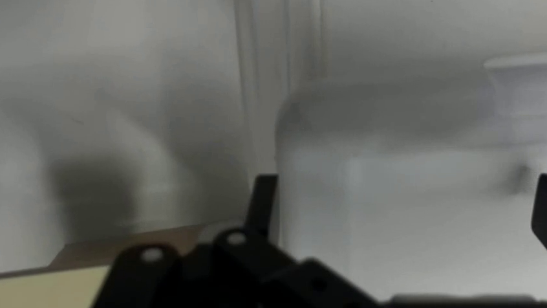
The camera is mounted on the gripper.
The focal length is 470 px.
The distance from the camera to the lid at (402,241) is seventeen centimetres.
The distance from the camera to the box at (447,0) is twenty-five centimetres.
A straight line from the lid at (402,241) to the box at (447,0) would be fifteen centimetres long.
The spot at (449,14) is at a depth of twenty-five centimetres.
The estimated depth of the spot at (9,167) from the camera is thirty centimetres.
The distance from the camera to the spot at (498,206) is sixteen centimetres.
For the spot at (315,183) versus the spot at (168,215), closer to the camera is the spot at (315,183).
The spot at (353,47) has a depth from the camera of twenty-six centimetres.
